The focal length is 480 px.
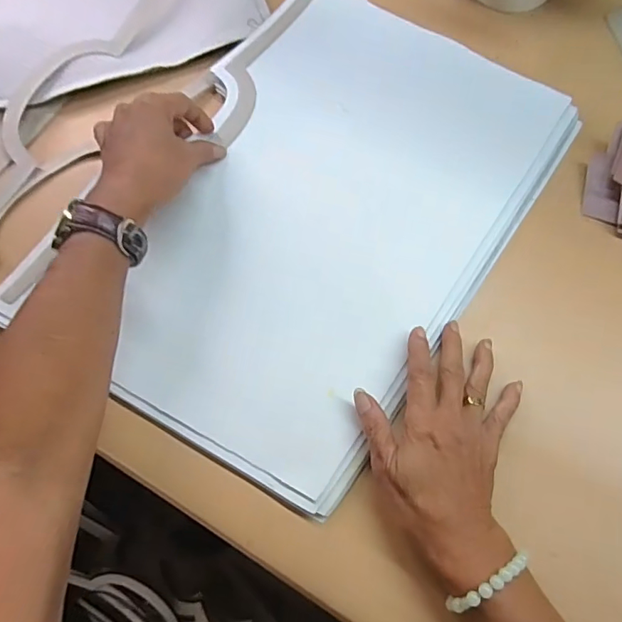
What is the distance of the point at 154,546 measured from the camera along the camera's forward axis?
0.702 meters

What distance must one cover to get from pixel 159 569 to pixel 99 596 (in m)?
0.075

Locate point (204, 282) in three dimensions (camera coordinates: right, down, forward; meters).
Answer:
(-0.082, -0.021, 0.397)

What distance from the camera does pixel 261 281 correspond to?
40.1cm

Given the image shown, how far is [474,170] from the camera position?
40.7 centimetres

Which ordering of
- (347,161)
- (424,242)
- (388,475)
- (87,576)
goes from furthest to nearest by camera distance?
1. (87,576)
2. (347,161)
3. (424,242)
4. (388,475)

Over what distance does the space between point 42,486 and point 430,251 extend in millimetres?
301

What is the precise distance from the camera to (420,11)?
50.3 cm

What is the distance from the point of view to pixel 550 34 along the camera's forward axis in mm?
462

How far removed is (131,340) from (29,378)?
10.0 centimetres

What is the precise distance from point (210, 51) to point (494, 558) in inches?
19.94

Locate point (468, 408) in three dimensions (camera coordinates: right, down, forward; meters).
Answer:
(0.108, 0.067, 0.314)

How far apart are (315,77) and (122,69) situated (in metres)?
0.187

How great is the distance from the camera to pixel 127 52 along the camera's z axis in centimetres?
50.2

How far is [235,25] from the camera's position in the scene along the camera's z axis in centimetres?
50.8

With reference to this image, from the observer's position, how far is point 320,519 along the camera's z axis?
31.5 centimetres

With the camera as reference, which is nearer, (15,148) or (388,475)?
(388,475)

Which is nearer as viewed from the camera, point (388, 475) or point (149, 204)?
point (388, 475)

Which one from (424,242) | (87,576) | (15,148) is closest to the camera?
(424,242)

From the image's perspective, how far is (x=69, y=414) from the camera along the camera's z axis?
27.8cm

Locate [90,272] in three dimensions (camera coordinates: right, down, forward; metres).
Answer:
(-0.131, -0.022, 0.312)

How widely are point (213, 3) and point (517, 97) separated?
0.316m

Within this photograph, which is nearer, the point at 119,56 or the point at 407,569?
the point at 407,569
